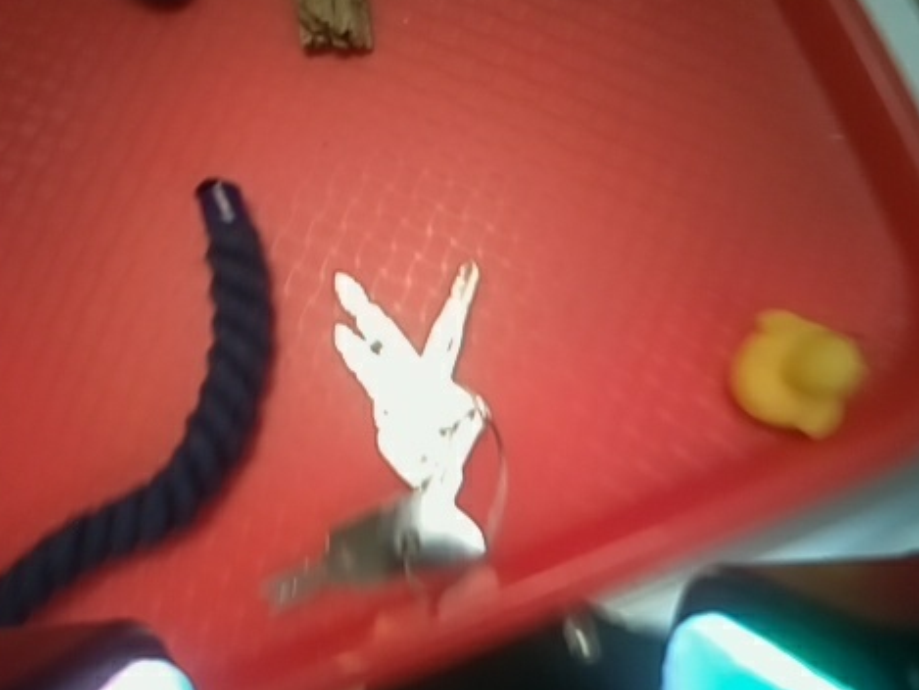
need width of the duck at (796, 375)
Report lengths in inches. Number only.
1.2
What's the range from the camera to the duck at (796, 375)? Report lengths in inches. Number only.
6.8
